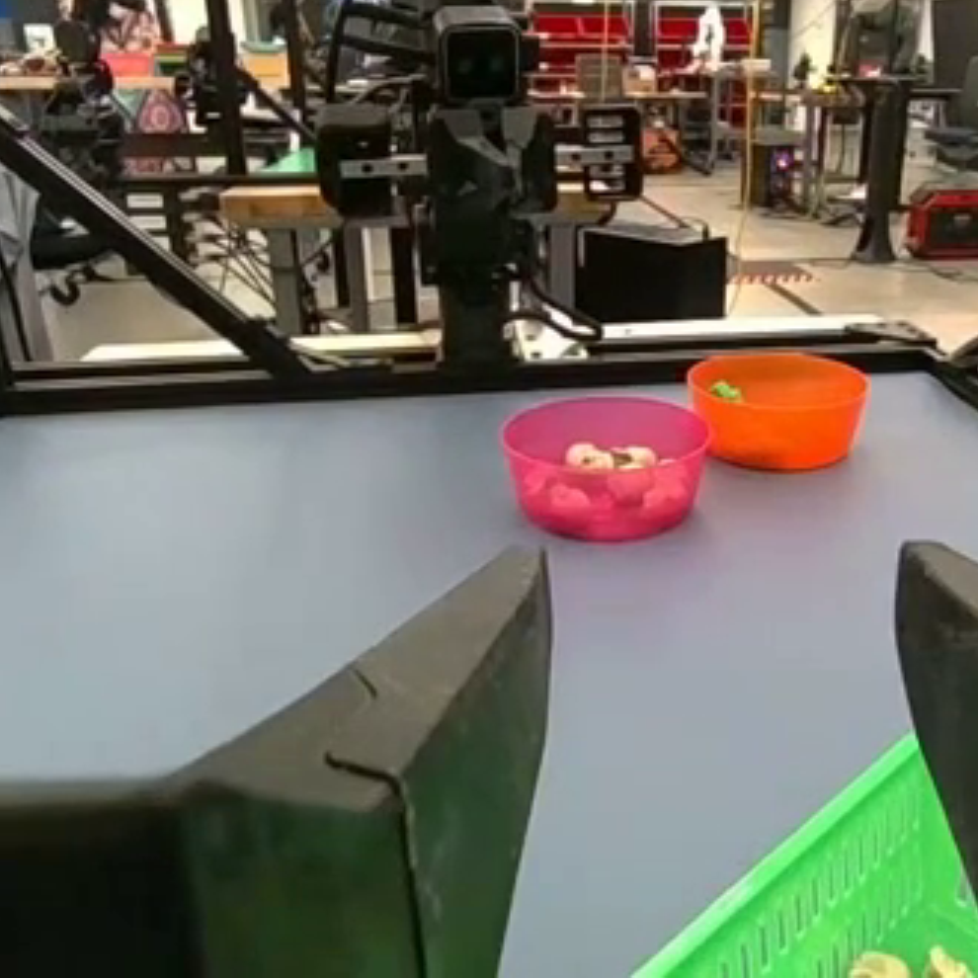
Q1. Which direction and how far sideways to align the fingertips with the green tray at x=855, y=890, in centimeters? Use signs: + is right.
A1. 5.0

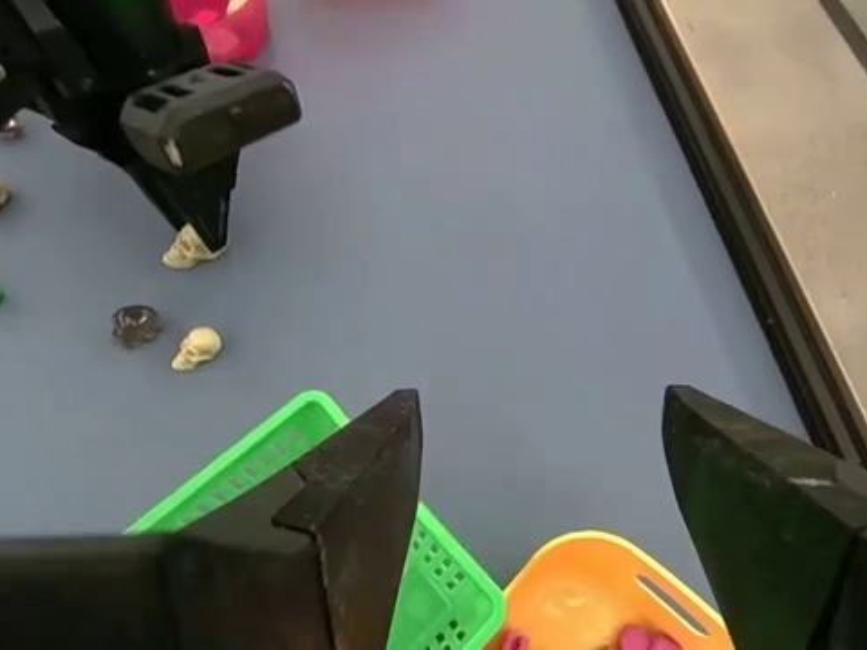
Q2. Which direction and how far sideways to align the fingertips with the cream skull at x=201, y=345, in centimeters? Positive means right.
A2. -14.6

